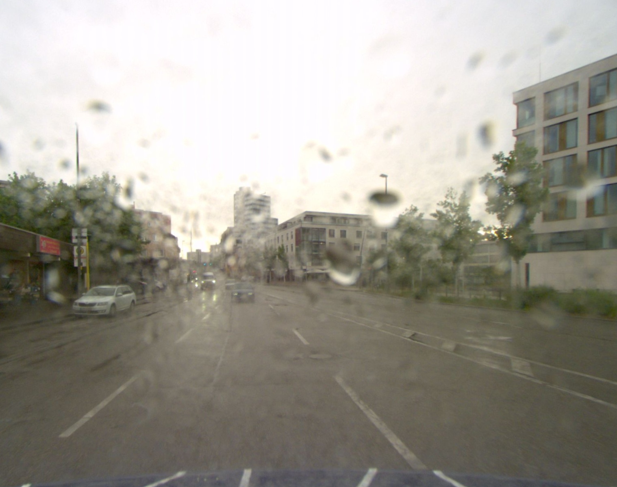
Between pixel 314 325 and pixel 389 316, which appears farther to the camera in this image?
pixel 389 316

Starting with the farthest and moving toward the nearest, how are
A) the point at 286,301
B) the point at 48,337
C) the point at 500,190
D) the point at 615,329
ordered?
the point at 286,301
the point at 500,190
the point at 615,329
the point at 48,337

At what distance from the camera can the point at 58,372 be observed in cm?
640

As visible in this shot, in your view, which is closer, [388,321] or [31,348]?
[31,348]

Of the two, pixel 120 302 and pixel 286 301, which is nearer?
pixel 120 302

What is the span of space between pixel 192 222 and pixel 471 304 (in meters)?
39.8

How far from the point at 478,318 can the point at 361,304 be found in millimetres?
8805

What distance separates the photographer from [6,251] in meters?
15.6

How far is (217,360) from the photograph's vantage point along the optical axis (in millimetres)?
7508

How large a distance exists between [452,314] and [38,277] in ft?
84.7

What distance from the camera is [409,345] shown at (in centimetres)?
924

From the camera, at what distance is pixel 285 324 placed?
13.5 meters

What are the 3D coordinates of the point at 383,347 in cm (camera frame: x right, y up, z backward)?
(167, -248, -892)

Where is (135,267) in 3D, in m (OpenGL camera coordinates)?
(-23.78, -3.22, -47.11)

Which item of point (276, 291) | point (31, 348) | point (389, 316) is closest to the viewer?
point (31, 348)

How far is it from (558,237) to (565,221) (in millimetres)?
1575

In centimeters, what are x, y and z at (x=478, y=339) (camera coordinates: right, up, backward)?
(426, -254, -1022)

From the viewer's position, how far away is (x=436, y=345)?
9218mm

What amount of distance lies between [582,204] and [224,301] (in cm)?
3371

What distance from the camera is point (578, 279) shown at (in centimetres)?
3841

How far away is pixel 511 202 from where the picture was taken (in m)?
18.0

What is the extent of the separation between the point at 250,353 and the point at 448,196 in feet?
60.6

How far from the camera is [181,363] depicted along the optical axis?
23.7ft
